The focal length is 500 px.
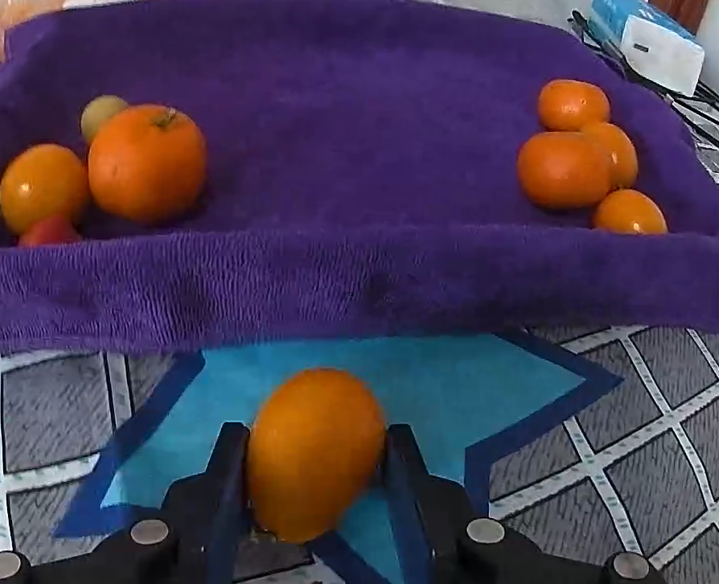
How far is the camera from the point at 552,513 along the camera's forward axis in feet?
0.402

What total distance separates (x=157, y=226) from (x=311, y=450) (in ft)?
0.328

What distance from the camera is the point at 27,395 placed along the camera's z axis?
0.384 ft

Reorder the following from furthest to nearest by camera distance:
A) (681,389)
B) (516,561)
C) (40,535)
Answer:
(681,389), (40,535), (516,561)

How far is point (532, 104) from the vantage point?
0.263 meters

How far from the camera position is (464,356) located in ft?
0.498

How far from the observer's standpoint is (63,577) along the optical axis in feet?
0.197

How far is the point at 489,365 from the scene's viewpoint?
0.495ft

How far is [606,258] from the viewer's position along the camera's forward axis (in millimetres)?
146

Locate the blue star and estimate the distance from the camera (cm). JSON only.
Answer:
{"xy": [451, 382], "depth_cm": 14.5}

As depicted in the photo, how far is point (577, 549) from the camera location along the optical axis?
0.379ft

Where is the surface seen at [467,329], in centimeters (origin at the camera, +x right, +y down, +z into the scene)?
(3.4, 1.2, 15.4)

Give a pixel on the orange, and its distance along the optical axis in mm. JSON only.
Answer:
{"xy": [314, 452], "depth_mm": 99}

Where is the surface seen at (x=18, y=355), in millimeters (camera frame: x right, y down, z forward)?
(-103, 19, 124)

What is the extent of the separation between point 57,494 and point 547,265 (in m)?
0.152

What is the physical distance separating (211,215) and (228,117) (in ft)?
0.217

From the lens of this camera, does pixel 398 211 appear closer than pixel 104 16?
Yes

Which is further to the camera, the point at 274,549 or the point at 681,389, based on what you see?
the point at 681,389
